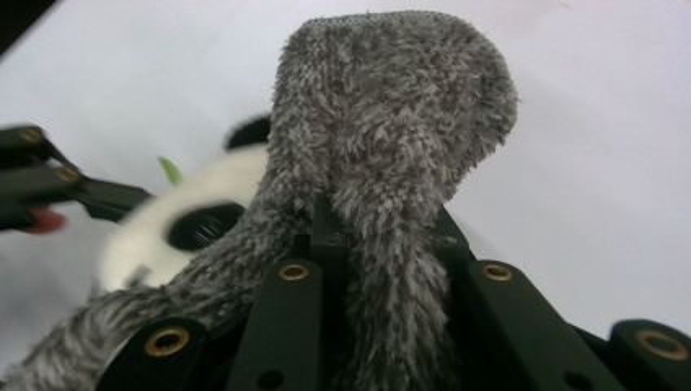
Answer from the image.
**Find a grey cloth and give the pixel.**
x=391, y=123

